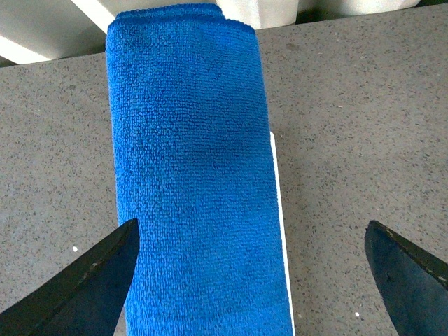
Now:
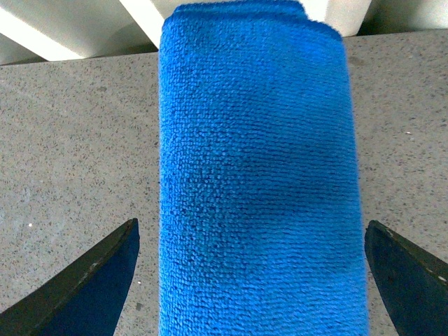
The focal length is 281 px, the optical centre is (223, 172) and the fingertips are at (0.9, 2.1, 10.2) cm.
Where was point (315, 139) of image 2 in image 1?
[230, 112]
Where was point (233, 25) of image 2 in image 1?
[161, 27]
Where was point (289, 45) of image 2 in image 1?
[207, 39]
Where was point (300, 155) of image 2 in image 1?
[218, 124]
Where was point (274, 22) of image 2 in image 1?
[193, 22]
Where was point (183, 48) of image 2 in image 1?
[123, 48]
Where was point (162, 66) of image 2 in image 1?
[108, 63]
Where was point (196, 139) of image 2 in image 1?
[136, 118]
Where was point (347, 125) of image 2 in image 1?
[258, 99]
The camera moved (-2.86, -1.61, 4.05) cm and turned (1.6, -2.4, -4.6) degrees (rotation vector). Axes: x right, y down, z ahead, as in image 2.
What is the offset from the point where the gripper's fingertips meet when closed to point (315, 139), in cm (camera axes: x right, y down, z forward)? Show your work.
Match in image 1: (230, 112)
Lens distortion: small
Corrected for the turn = (230, 112) rotated by (-1.6, 2.4, 4.6) degrees = (246, 121)
Shift in x = 246 - 315 = -69 px
Pixels from centre = 246 - 223 = 23 px
Depth = (focal length * move right - pixels from centre * move ahead) / shift = (281 * (-2.86) - 23 * 4.05) / (-69) = (-803.66 - 93.15) / (-69) = -896.81 / (-69) = 13.0 cm
Right of the camera = (x - centre x) * depth / focal length = (315 - 223) * 13.0 / 281 = 4.3 cm
Down from the camera = (y - centre y) * depth / focal length = (139 - 172) * 13.0 / 281 = -1.5 cm
Offset = (right, down, depth) - fingertips = (4.3, -1.5, 13.0) - (0.9, 2.1, 10.2) = (3.4, -3.6, 2.8) cm
Is that point where the fingertips would close? no
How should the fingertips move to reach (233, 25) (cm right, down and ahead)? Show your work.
Match in image 1: (161, 27)
Lens distortion: small
Corrected for the turn = (161, 27) rotated by (-1.6, 2.4, 4.6) degrees = (185, 34)
Shift in x = 185 - 233 = -48 px
Pixels from centre = 185 - 223 = -38 px
Depth = (focal length * move right - pixels from centre * move ahead) / shift = (281 * (-2.86) - (-38) * 4.05) / (-48) = (-803.66 - (-153.9)) / (-48) = -649.76 / (-48) = 13.5 cm
Right of the camera = (x - centre x) * depth / focal length = (233 - 223) * 13.5 / 281 = 0.5 cm
Down from the camera = (y - centre y) * depth / focal length = (25 - 172) * 13.5 / 281 = -7.1 cm
Offset = (right, down, depth) - fingertips = (0.5, -7.1, 13.5) - (0.9, 2.1, 10.2) = (-0.4, -9.2, 3.3) cm
Is that point where the fingertips would close? no
